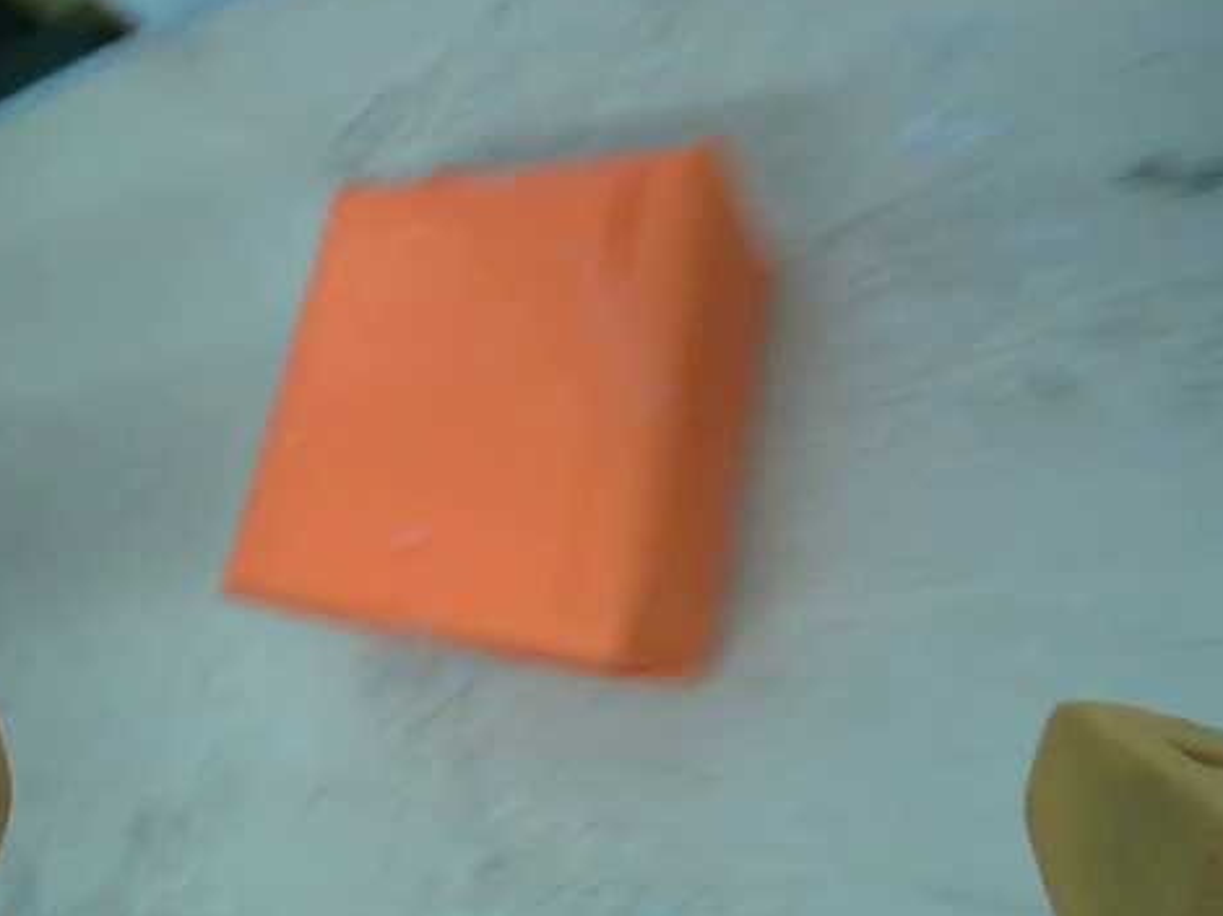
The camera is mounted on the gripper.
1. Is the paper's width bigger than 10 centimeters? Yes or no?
Yes
